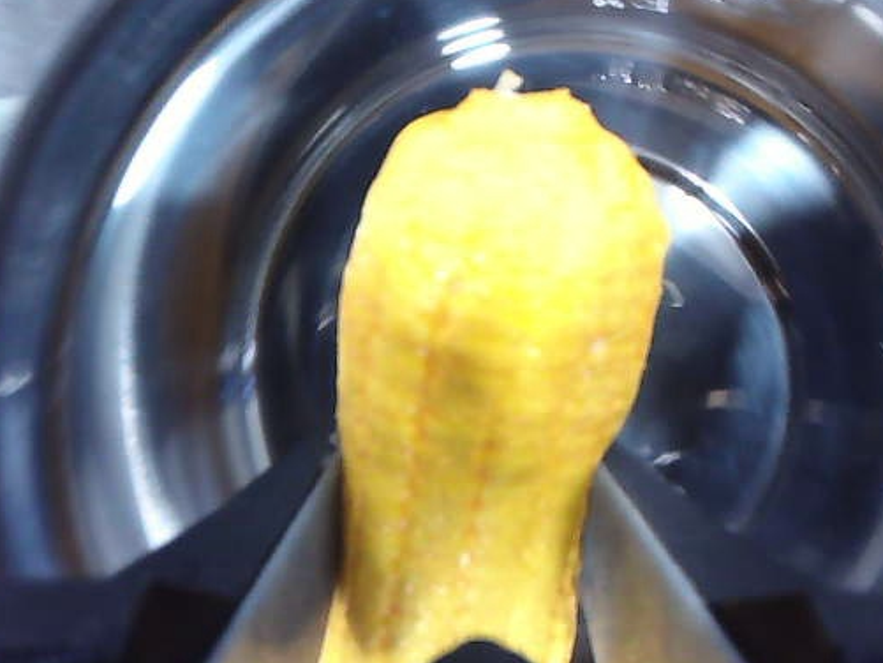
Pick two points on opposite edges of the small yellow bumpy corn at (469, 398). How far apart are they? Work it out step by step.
True size ≈ 3.7 cm
Edge pixels: (338, 380), (624, 420)
Size in the image = sqrt((624 - 338)^2 + (420 - 380)^2) = 289 px
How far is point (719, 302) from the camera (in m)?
0.237
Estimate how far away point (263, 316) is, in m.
0.233
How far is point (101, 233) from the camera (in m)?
0.180
